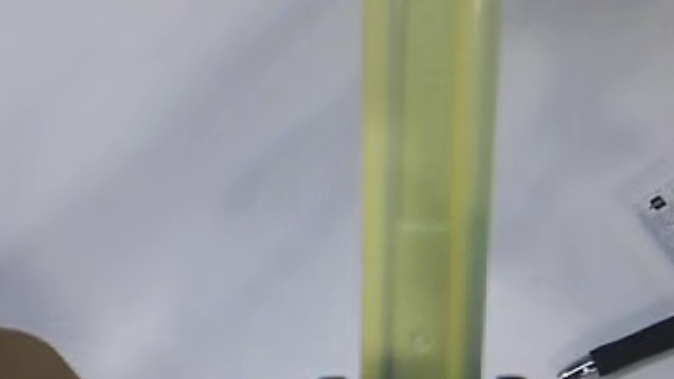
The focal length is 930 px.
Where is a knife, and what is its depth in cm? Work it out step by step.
Location: (432, 133)
Opposite edges: (365, 165), (491, 165)
Apparent size = 491 − 365 = 126 px
Actual size ≈ 1.4 cm
Distance = focal length × actual size / apparent size = 930 × 1.4 / 126 = 10.3 cm
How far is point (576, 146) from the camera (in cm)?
41.4
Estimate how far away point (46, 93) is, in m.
0.482
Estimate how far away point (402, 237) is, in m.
0.101
